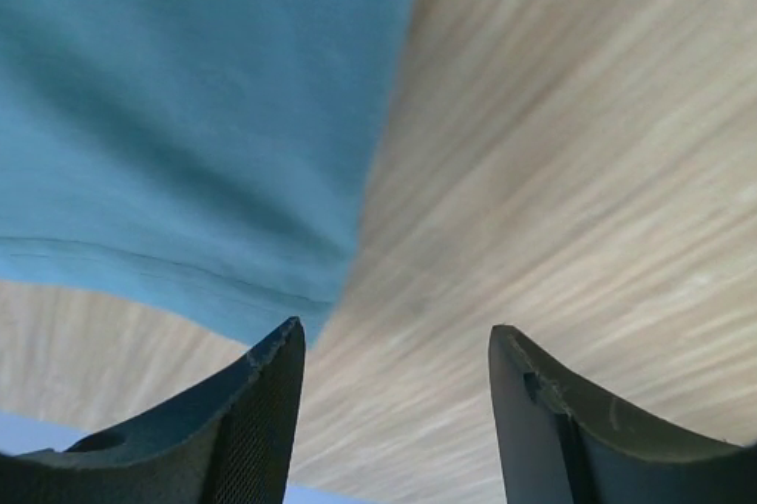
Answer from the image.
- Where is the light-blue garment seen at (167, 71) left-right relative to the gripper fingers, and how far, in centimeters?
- Best guess: 4.5 centimeters left.
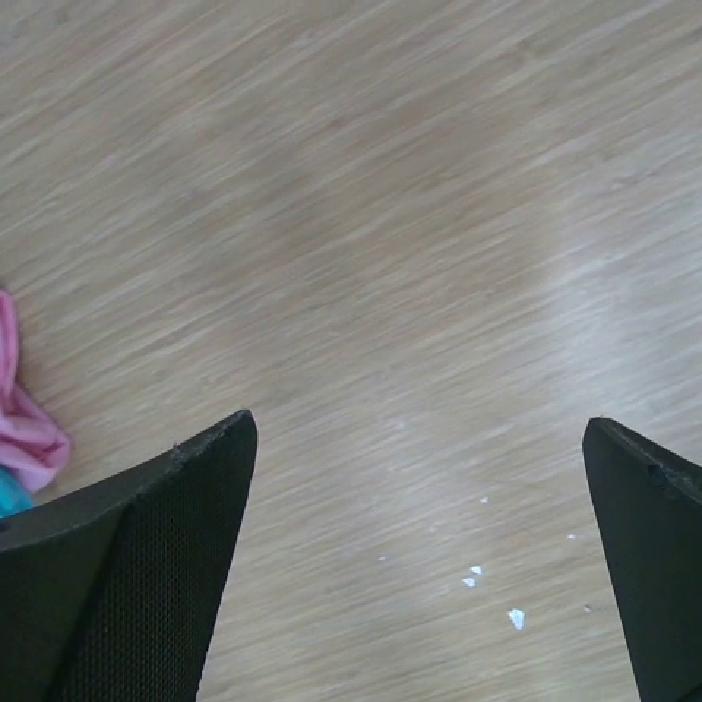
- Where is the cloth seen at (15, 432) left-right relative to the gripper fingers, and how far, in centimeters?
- Best guess: 25.6 centimeters left.
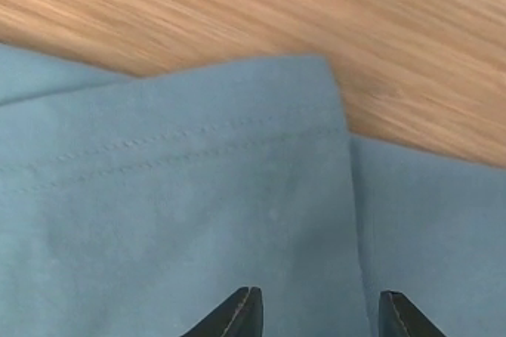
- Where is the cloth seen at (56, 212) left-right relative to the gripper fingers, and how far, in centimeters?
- Best guess: 7.8 centimeters left.
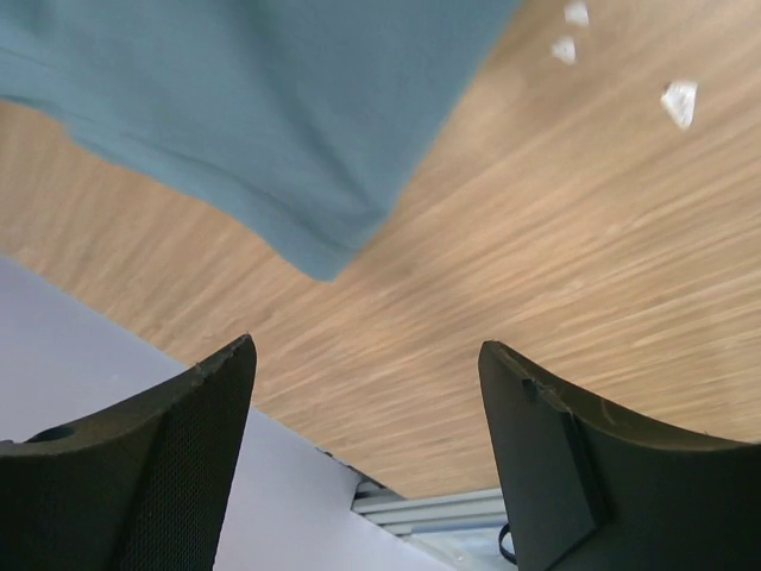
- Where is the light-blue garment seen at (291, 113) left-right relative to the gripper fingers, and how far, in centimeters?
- Best guess: 3.1 centimeters left.
